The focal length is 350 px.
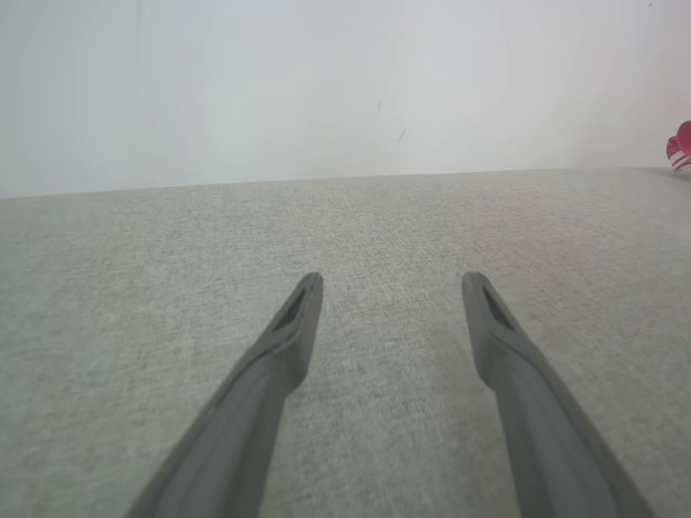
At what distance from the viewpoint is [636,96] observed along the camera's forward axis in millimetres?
523

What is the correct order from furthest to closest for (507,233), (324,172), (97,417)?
(324,172) → (507,233) → (97,417)

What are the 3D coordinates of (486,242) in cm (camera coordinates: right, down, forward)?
(6.8, -0.8, 16.5)

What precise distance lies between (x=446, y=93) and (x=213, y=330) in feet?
1.441

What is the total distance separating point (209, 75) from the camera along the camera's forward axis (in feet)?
1.211

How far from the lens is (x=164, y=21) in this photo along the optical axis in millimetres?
335

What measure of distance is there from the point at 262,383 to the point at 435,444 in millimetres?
45

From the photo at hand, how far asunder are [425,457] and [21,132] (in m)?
0.463

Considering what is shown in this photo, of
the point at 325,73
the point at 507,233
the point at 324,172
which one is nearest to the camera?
the point at 507,233

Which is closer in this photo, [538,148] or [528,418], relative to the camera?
[528,418]

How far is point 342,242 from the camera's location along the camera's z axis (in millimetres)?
164

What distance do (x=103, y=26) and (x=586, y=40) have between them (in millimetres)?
584

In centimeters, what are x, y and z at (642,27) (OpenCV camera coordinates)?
(44.7, -35.2, 45.8)

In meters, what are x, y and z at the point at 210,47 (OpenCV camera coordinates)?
(-0.134, -0.211, 0.356)

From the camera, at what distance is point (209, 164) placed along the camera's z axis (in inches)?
16.49

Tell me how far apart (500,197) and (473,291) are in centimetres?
14.5

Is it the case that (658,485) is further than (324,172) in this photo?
No

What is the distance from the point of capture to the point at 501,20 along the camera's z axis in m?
0.407

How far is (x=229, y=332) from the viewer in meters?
0.117

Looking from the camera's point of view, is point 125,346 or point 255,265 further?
point 255,265

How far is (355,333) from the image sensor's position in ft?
0.379

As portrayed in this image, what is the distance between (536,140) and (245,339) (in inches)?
22.29

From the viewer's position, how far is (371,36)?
1.260 feet
